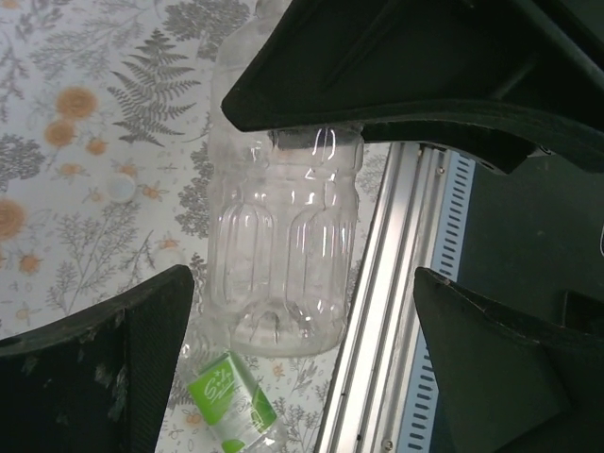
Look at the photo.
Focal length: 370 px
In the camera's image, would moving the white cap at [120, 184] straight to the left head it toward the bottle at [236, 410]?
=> No.
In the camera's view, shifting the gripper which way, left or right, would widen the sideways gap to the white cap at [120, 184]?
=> Right.
